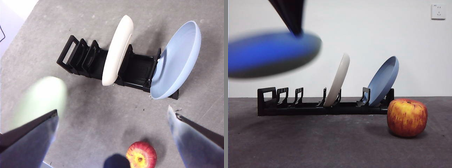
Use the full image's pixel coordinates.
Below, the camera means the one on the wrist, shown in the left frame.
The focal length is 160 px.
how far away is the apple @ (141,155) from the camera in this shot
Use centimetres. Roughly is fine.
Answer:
7cm
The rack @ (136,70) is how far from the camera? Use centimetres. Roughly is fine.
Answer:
51cm
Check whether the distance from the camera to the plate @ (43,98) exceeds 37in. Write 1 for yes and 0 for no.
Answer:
0
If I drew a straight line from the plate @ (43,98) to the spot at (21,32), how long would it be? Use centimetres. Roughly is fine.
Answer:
45cm
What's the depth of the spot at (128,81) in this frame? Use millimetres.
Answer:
490mm
